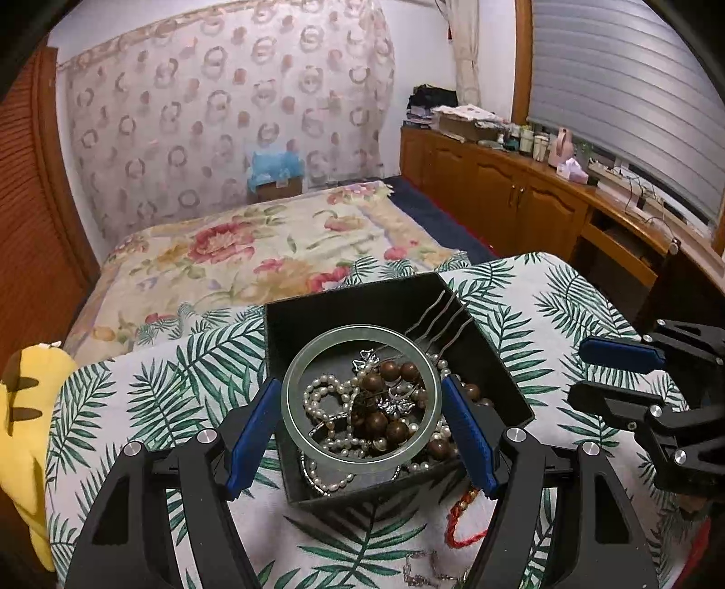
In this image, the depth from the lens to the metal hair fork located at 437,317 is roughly nineteen centimetres.
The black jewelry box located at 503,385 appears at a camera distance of fourteen centimetres.
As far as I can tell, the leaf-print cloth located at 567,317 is twenty-five centimetres from the camera.
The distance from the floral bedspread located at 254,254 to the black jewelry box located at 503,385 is eighty-six centimetres.
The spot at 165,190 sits one hundred forty centimetres from the camera.
